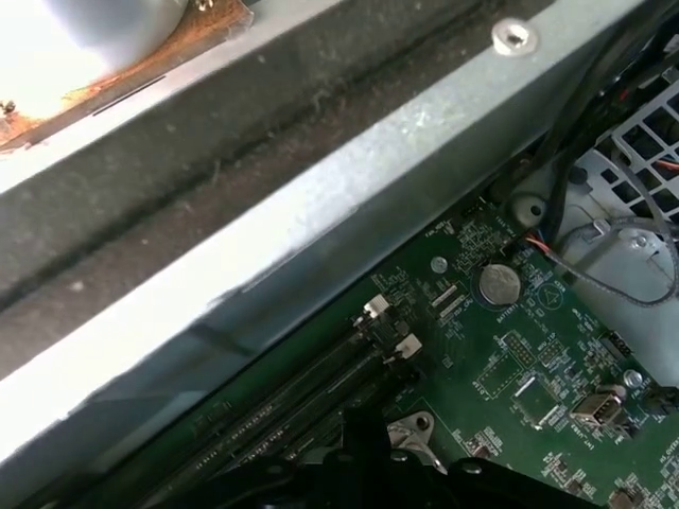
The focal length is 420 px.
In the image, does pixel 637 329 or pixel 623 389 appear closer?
pixel 623 389

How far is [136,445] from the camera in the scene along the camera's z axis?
163 millimetres

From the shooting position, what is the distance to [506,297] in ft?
0.615

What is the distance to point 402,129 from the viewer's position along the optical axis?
4.1 cm

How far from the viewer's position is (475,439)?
0.574ft

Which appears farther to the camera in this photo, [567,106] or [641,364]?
[641,364]

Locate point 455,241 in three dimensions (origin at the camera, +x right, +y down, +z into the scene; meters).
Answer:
(0.055, -0.009, 0.200)

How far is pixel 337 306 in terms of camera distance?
18.5cm

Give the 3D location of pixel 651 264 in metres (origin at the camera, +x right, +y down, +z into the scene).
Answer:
(0.166, 0.003, 0.221)

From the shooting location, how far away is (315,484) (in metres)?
0.096

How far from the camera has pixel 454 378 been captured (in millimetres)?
181

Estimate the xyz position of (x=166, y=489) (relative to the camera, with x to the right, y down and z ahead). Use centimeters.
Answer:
(-6.7, 8.8, 15.9)

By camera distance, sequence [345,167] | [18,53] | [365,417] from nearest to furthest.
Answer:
[345,167] < [365,417] < [18,53]

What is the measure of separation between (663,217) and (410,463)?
18.8cm

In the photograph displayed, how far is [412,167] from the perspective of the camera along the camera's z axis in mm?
41

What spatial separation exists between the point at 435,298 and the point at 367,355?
0.135 ft

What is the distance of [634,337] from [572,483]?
0.082 metres

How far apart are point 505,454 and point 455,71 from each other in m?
0.175

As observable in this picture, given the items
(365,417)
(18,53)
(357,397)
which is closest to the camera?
(365,417)

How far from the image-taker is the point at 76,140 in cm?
22.0

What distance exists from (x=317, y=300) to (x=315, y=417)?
0.155 ft

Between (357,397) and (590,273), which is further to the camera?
(590,273)
